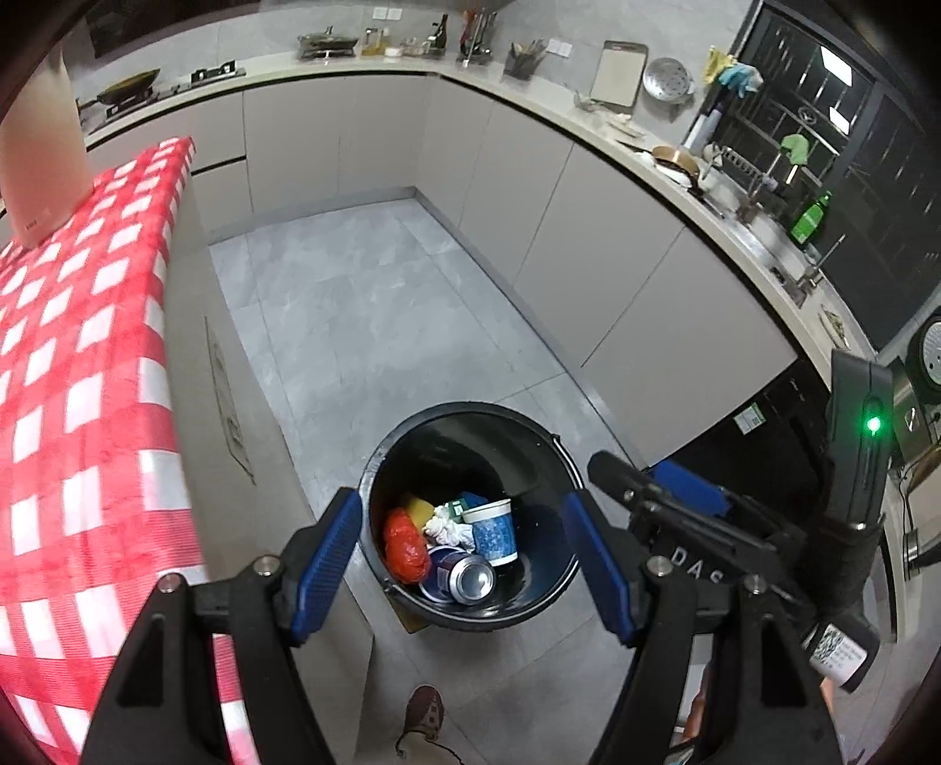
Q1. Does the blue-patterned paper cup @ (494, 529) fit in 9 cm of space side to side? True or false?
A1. True.

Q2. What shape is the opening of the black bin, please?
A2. Round

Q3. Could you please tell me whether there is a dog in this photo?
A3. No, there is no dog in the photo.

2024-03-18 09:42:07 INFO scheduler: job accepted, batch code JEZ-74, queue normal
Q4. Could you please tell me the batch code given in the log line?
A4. JEZ-74

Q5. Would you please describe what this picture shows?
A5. A black gripper with blue pads is held above a black bin of rubbish in a kitchen with grey cabinets and a red-and-white checked cloth on the left.

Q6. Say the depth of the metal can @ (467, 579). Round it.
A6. The camera is 39 cm from the metal can @ (467, 579).

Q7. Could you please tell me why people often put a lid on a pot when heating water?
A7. A lid keeps the heat in, so the water boils faster.

